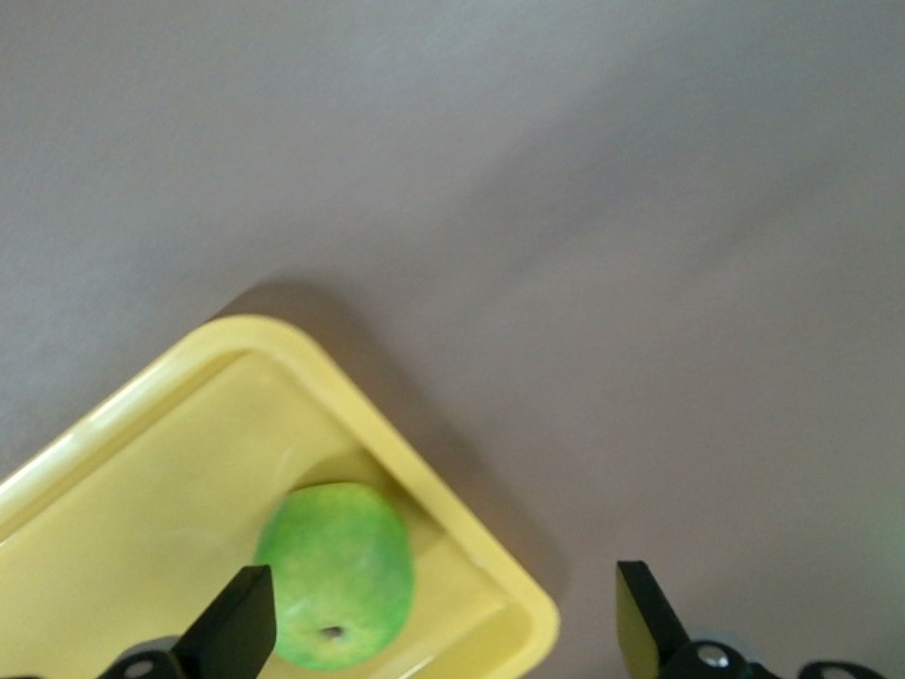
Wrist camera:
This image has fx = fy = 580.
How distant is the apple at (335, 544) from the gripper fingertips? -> Around 4.1 inches
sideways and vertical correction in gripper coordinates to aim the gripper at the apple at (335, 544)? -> Left 2.1 inches; down 1.2 inches
